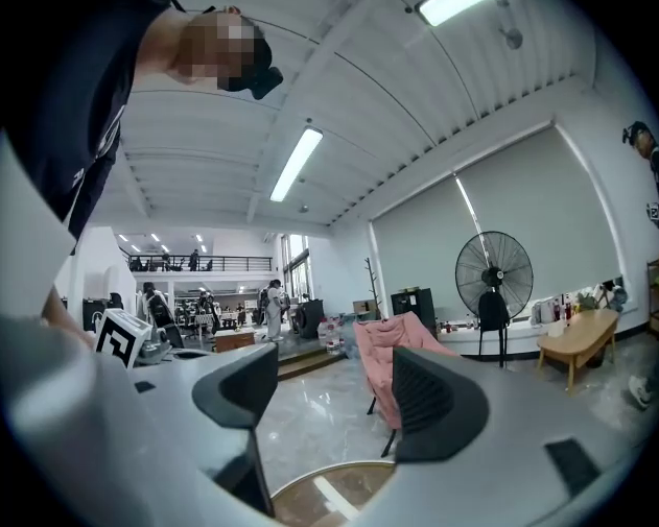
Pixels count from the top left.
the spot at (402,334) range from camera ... 1.3m
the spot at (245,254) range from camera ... 5.8m
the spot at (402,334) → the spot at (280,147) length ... 2.5m
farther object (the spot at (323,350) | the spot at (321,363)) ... The spot at (323,350)
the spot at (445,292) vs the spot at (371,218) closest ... The spot at (445,292)
